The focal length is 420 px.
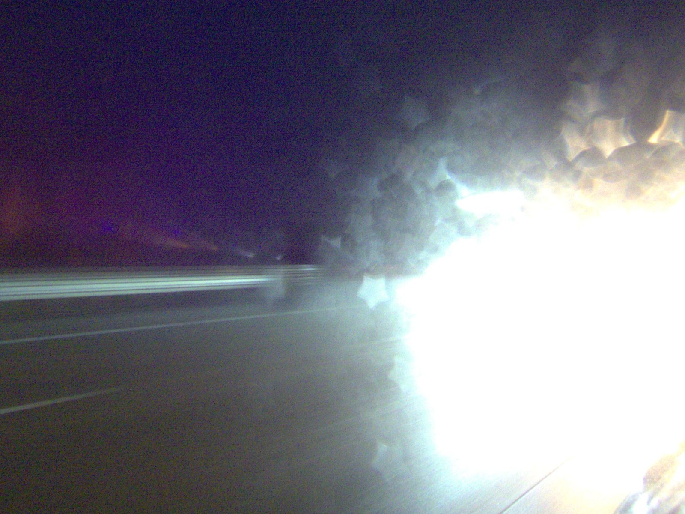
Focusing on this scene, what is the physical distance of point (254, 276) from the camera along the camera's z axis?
555 inches

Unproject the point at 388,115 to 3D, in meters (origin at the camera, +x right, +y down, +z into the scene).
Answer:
(0.14, -0.42, 1.33)

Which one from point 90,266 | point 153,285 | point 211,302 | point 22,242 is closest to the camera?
point 22,242

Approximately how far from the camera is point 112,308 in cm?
1111

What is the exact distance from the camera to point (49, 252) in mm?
10351

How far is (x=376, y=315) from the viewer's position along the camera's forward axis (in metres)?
10.5

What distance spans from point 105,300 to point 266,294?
17.4 feet

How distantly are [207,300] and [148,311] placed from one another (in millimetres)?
2627

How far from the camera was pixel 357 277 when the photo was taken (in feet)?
57.0

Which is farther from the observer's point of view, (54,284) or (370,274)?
(370,274)

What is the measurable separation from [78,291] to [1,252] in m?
1.84

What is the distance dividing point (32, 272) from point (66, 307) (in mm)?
2056

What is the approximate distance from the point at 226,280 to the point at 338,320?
17.2ft

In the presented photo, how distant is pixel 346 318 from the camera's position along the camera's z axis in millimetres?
9917

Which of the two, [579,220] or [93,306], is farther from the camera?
[579,220]

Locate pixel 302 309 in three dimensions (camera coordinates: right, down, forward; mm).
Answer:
(-1085, 1349, 11296)

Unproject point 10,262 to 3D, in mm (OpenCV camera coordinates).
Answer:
(-7814, 132, 9662)

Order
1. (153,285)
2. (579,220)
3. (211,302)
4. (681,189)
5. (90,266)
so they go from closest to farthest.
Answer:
(90,266), (153,285), (211,302), (579,220), (681,189)

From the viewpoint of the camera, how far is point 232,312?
10.7m

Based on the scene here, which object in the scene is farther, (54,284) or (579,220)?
(579,220)

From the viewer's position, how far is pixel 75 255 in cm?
1054

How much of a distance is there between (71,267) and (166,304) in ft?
8.72

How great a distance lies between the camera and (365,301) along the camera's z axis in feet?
43.2
